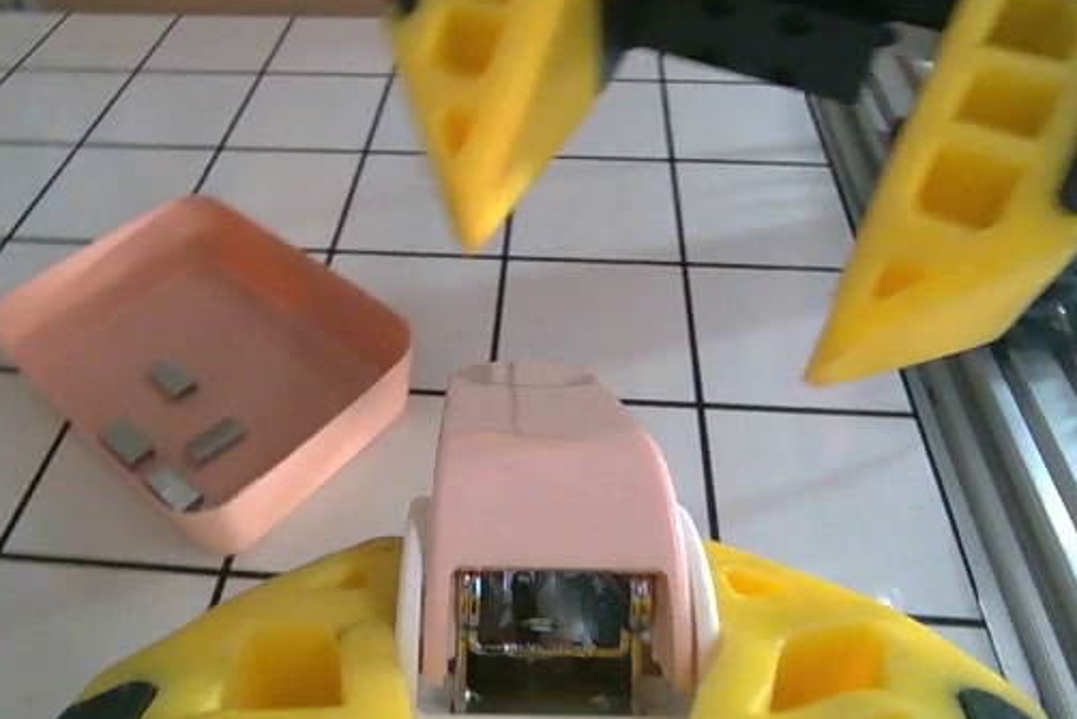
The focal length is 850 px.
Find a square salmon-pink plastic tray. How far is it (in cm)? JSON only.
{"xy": [226, 370], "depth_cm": 42.2}
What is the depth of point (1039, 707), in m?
0.299
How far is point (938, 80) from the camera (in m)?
0.113
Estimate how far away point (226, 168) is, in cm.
55.3
